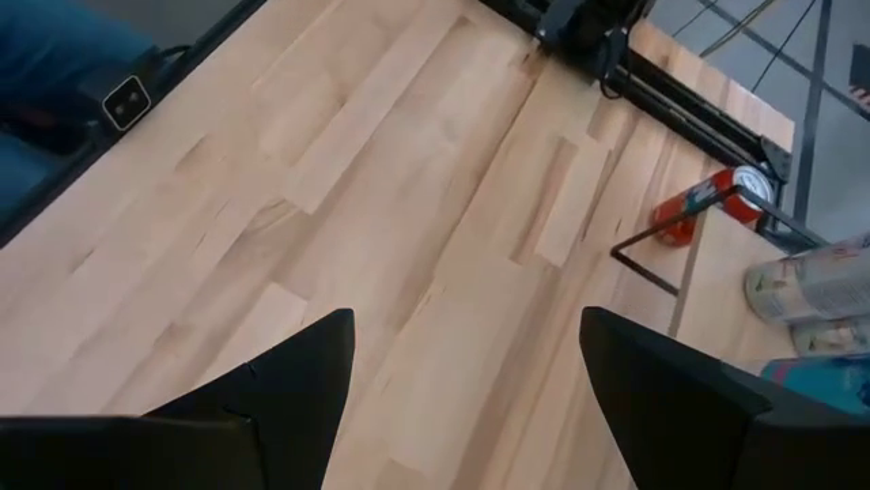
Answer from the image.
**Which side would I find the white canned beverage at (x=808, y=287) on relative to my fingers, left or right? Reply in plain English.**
right

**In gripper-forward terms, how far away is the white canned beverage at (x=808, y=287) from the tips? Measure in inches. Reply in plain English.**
Approximately 8.5in.

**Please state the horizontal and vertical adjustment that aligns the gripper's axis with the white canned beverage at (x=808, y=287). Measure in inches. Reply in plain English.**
It's 11.3in to the right and 3.7in down in the gripper's frame.

